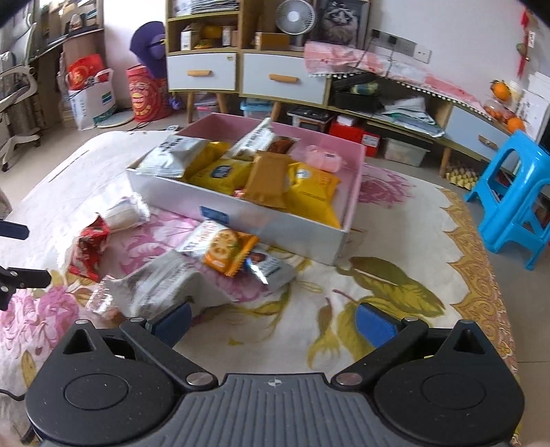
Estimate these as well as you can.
From the camera's point of view, how much farther is the spot at [449, 158] than the spot at [344, 293] (cm)? -> 75.0 cm
So which is further, the spot at [482, 287] or the spot at [495, 230]? -> the spot at [495, 230]
Of the spot at [340, 60] and the spot at [89, 176], which sits deeper in the scene? -> the spot at [340, 60]
how far the spot at [89, 176] from the spot at [495, 230]
I need it in cm. -> 119.8 cm
how far is the spot at [344, 293] from the spot at [482, 287] in real life
I need it in cm. -> 18.6 cm
Compute the depth of the spot at [446, 130] in camera coordinates. I need it in cm. -> 85.2 cm
